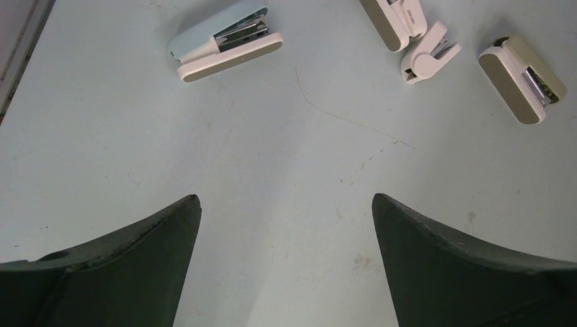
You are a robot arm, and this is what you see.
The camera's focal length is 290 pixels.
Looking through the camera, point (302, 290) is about 0.331 m away.
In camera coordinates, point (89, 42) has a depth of 0.276 m.
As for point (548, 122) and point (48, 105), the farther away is point (548, 122).
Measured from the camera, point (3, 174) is 0.274 m away.
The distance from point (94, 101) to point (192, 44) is 0.113 m.
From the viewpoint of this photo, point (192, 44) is 0.264 m away.
